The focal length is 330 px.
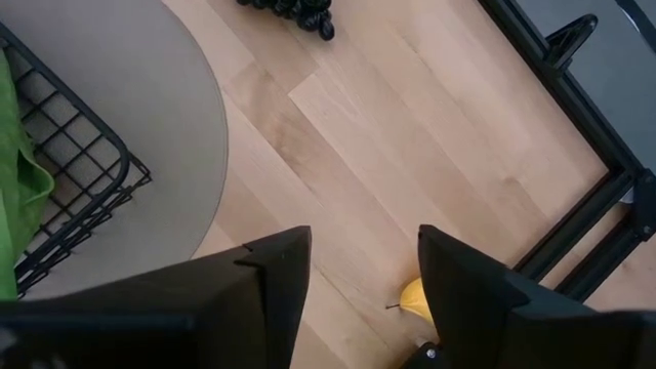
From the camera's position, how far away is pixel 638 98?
41.2 centimetres

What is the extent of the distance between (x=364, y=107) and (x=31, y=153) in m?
0.314

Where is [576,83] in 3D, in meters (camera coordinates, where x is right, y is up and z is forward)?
(0.289, 0.116, 0.380)

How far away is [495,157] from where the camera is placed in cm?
38.5

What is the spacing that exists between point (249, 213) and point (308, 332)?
0.460 ft

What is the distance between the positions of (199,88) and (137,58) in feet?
0.217

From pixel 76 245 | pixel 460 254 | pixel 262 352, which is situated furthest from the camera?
pixel 76 245

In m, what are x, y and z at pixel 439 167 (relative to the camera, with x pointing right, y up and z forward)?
(0.126, 0.018, 0.375)

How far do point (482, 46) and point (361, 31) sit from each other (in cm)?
14.6

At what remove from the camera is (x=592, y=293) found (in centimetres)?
39.2

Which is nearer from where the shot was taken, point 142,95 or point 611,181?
point 142,95

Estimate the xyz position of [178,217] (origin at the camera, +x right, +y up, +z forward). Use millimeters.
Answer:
(-150, -34, 333)

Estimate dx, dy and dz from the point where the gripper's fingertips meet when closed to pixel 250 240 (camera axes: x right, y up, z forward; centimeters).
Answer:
(-9.0, -4.0, 23.4)

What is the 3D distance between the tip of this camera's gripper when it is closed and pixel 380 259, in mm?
266

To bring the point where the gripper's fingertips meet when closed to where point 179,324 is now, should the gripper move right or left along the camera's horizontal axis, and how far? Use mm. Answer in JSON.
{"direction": "left", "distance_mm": 27}

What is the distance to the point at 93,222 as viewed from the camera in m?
0.309

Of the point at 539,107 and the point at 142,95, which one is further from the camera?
the point at 539,107

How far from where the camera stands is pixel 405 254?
367mm

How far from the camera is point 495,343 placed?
0.209ft

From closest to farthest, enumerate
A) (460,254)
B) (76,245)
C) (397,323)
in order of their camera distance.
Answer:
(460,254) → (76,245) → (397,323)

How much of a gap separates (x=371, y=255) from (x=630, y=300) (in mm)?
331

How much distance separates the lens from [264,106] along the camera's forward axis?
0.348 metres

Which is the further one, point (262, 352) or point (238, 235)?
point (238, 235)

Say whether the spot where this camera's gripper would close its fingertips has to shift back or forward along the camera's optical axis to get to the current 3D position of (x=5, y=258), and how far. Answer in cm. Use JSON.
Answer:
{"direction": "forward", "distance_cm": 10.1}

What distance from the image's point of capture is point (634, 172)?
0.382m

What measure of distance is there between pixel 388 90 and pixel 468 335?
32.7 centimetres

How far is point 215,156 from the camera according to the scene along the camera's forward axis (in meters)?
0.339
